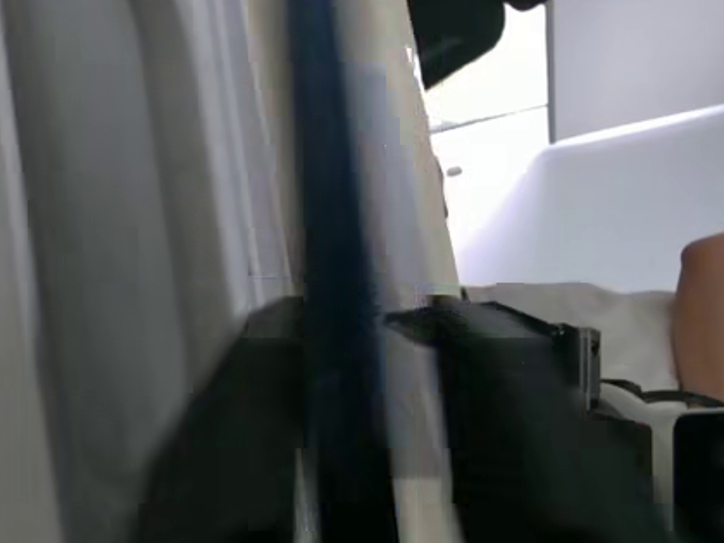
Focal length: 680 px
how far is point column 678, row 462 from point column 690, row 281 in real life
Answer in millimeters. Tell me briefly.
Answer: Estimated: 834 mm.
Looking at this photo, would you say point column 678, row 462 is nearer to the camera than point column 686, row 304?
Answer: Yes
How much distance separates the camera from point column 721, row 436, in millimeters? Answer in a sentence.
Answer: It's roughly 202 mm from the lens.
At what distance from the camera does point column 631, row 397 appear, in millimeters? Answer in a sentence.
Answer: I'd say 240 mm.
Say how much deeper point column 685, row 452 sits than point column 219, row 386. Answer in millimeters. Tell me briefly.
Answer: 140 mm behind.
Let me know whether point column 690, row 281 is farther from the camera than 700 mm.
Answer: Yes
